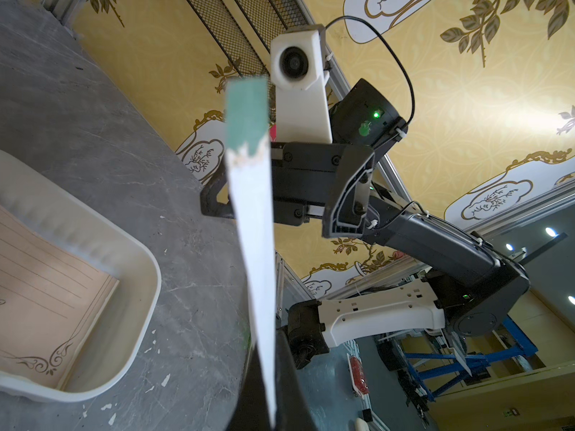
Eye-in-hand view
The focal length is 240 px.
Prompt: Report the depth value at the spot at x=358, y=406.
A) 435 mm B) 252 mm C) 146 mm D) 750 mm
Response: D

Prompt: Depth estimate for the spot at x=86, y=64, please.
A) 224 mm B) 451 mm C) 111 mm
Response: B

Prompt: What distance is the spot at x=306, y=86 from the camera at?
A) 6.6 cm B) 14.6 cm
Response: B

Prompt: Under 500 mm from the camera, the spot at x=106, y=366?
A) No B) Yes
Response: B

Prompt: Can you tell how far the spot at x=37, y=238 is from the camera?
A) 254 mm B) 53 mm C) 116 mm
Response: A

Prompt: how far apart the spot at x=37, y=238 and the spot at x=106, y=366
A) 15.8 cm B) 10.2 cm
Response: A

